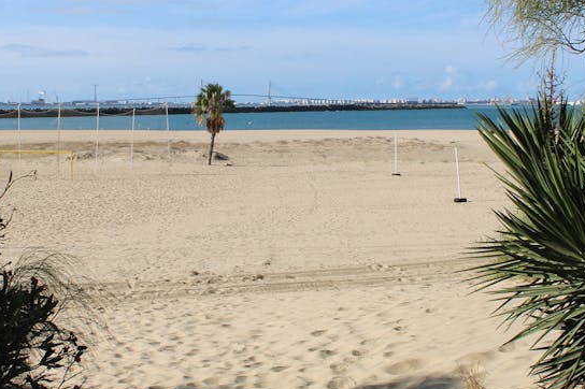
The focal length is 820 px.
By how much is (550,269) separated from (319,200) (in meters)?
15.4

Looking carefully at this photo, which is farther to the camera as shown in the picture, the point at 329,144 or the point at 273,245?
the point at 329,144

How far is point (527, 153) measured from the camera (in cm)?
511

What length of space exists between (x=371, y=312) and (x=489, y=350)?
7.22ft

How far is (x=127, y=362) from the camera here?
277 inches

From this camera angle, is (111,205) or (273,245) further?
(111,205)

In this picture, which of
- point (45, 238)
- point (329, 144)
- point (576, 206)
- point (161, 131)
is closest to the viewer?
point (576, 206)

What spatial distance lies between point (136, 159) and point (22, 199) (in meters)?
13.3

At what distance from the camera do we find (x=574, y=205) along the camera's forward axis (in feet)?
14.7

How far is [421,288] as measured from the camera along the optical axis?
32.4 ft

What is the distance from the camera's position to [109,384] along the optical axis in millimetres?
6404

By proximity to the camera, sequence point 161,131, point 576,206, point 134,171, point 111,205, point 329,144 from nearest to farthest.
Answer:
point 576,206
point 111,205
point 134,171
point 329,144
point 161,131

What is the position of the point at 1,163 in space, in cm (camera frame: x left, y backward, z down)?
(1094, -3102, -118)

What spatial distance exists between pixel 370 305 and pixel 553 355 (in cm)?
428

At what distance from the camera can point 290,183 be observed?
80.5 feet

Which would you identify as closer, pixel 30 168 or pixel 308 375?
pixel 308 375

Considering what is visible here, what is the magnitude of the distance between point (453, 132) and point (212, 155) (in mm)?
36552

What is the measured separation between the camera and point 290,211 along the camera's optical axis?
1810 cm

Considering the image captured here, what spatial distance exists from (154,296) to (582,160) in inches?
253

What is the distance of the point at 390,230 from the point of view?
49.5 feet

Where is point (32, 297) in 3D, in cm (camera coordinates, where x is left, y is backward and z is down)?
(112, -359, 44)

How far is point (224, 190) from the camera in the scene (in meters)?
22.5

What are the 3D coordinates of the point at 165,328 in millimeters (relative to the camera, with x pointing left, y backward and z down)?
(1262, -8289, 1318)
